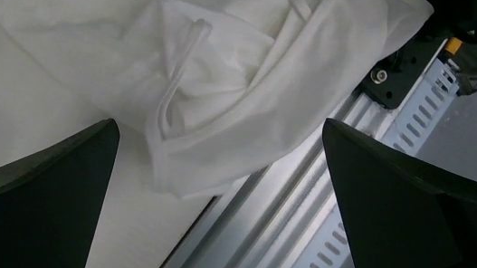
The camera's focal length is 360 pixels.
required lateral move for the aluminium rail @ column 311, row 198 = right
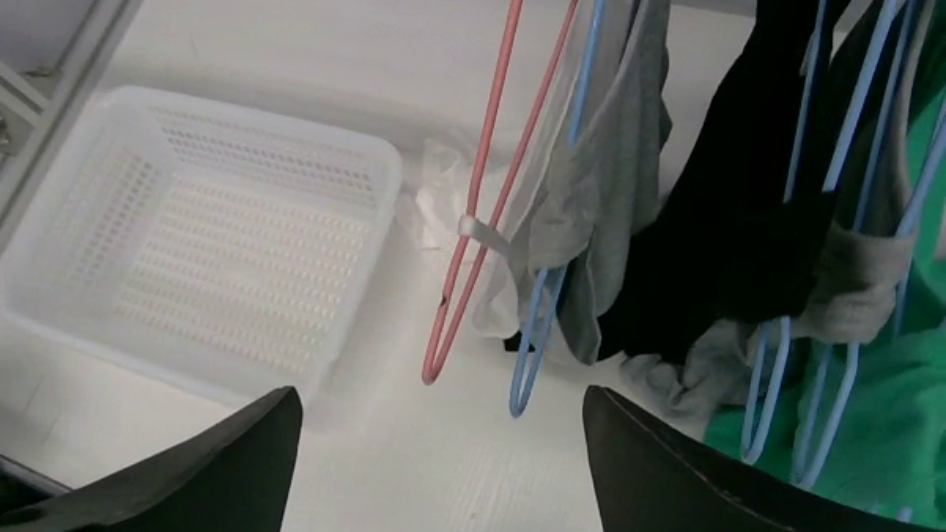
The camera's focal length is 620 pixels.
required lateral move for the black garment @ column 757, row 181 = right
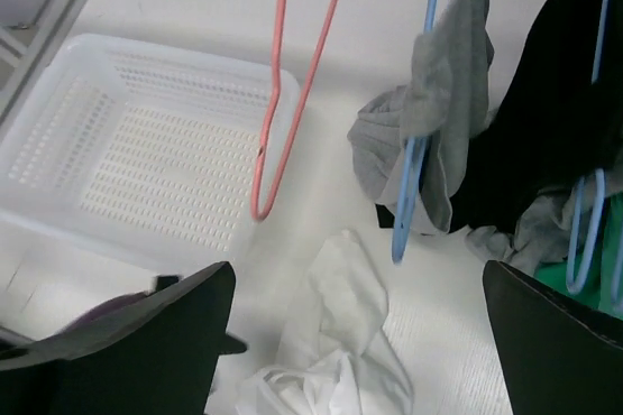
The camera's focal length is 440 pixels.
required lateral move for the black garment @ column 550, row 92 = right
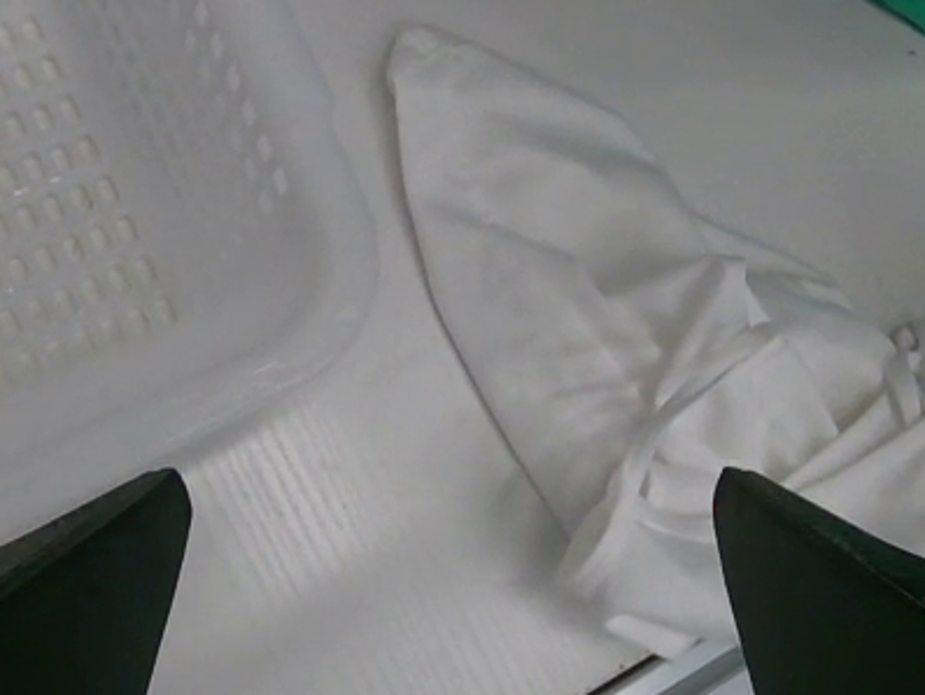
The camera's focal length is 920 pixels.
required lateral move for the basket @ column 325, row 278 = left
